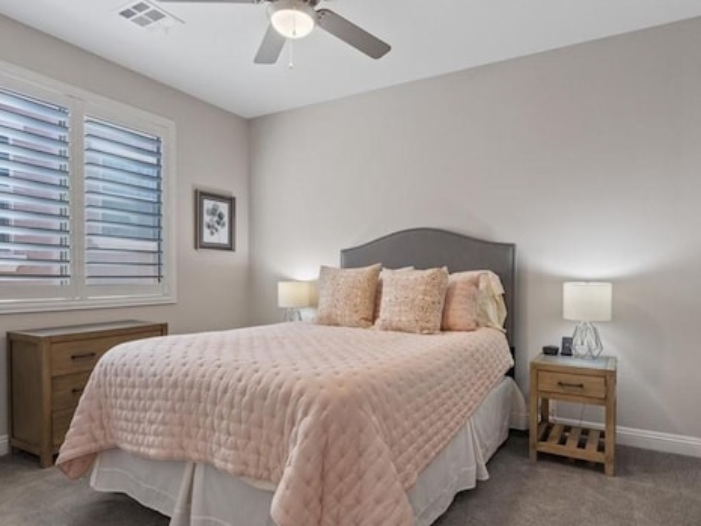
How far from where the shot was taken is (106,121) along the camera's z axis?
3.60m

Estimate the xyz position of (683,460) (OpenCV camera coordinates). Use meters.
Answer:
(2.04, 1.21, 2.57)

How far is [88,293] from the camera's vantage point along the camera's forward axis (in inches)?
135

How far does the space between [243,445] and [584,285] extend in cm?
213

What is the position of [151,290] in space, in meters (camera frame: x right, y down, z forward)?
(-1.66, 0.24, 3.91)

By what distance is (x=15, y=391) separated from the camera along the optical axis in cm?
294

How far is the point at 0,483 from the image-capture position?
99.6 inches

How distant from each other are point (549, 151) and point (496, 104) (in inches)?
22.0

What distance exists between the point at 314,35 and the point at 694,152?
2.57 metres

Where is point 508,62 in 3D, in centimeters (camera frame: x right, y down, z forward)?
(120, -150, 337)

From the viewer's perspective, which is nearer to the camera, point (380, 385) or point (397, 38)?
point (380, 385)

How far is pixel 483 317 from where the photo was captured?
301 centimetres

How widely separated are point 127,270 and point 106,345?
2.68 feet

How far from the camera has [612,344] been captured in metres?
2.90

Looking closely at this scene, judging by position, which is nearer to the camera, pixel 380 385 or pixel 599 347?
pixel 380 385

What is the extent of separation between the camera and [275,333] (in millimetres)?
2764

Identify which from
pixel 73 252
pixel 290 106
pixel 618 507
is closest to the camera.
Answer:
pixel 618 507

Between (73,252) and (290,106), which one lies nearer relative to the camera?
(73,252)

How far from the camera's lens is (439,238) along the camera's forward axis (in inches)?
139

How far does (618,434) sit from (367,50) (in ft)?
9.57

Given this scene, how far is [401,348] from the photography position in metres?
2.21

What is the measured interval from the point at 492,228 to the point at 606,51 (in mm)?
1396

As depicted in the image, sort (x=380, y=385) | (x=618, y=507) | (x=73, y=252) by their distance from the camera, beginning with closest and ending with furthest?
(x=380, y=385)
(x=618, y=507)
(x=73, y=252)
